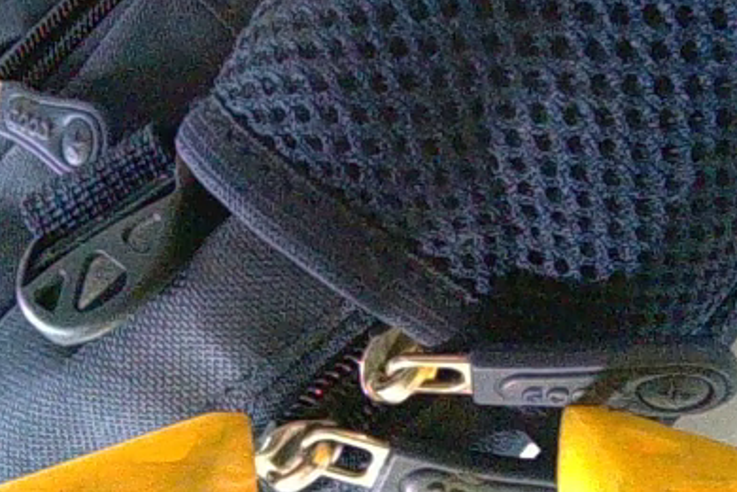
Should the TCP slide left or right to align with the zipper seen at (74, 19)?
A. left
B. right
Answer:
A.
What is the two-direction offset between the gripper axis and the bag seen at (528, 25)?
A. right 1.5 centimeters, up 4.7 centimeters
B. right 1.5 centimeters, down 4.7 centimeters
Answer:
A.
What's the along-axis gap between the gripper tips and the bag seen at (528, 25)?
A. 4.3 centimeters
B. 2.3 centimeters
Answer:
B.
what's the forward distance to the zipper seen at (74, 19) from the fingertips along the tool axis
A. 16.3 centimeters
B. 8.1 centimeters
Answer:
B.
